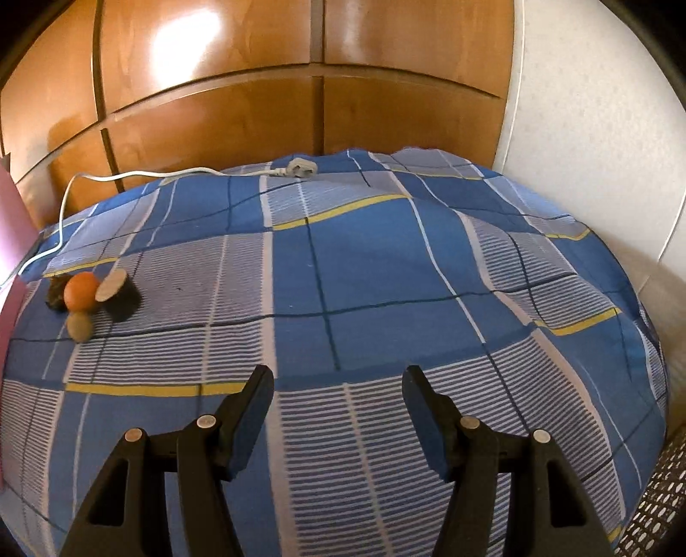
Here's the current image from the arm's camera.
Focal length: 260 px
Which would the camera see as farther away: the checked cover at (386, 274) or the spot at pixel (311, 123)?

spot at pixel (311, 123)

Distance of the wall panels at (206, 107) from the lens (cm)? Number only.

29

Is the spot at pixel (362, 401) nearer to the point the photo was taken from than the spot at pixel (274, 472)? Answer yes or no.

no

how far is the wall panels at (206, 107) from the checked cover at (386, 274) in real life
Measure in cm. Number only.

38

